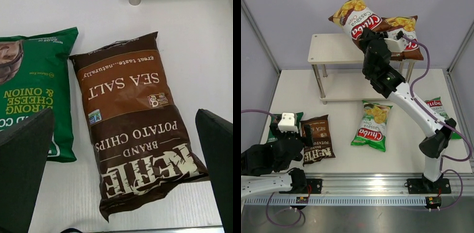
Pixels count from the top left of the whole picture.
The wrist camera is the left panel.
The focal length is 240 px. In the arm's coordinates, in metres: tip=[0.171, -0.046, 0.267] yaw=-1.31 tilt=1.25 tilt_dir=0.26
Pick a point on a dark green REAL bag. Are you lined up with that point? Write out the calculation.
Dark green REAL bag: at (23, 90)
Going straight down, the gripper lands at: (130, 155)
Error right in the image ≈ -0.160 m
Error up in the image ≈ 0.091 m
Image right, in the arm's axes = (cos(yaw), sin(yaw)) = (cos(-1.31), sin(-1.31)) = (0.258, -0.966)
Image up, in the arm's axes = (-sin(yaw), cos(yaw)) = (0.966, 0.258)
Move = error right * image right + error up * image up = -0.160 * (0.258, -0.966) + 0.091 * (0.966, 0.258) = (0.047, 0.178) m
Target = tip + move = (0.171, -0.046) + (0.047, 0.178) = (0.218, 0.132) m
Distance to move = sqrt(0.047^2 + 0.178^2) = 0.184 m
Lined up (within 0.02 m)? 0.184 >= 0.02, so no
